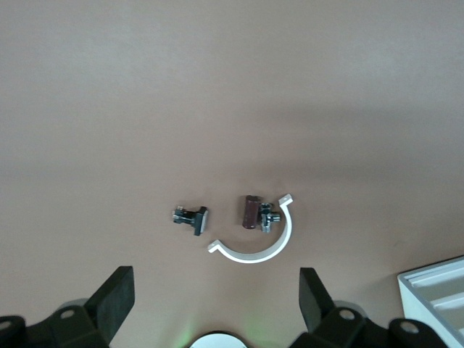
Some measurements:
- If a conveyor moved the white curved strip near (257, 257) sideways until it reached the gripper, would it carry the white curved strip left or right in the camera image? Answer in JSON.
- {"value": "left"}
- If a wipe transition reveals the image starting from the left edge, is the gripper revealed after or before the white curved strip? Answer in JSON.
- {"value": "before"}
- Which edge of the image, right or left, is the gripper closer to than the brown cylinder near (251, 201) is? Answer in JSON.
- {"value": "left"}
